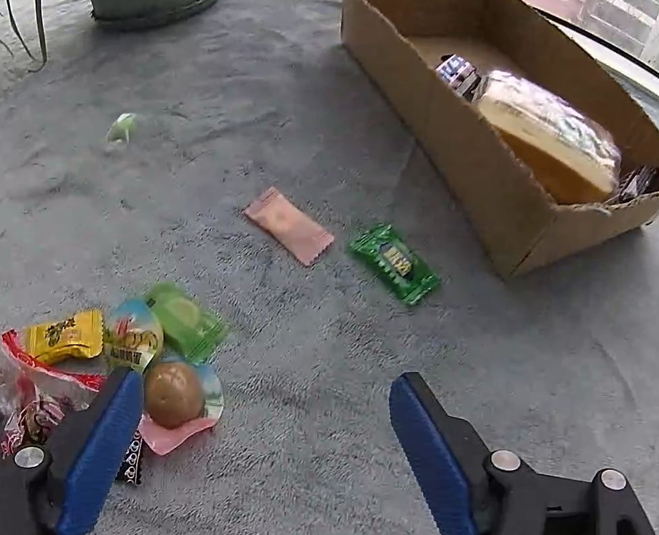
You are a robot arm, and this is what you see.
Between the surface at [298, 316] and the surface at [482, 60], the one more in the foreground is the surface at [298, 316].
From the camera's viewpoint, the closer of the surface at [46, 407] and the surface at [28, 126] is the surface at [46, 407].
The distance separating the surface at [298, 316] and the surface at [28, 126] is roughly 0.275 m.
In the real scene, the surface at [561, 437] and the surface at [482, 60] are separated by 0.308 m, point to point.
From the lens, the surface at [561, 437] is about 0.171 m away.
Along the camera's viewing axis, the surface at [156, 335] is 0.162 m out.
Measured in 3D, the distance from the surface at [156, 335] to the surface at [46, 407] is 0.058 m.
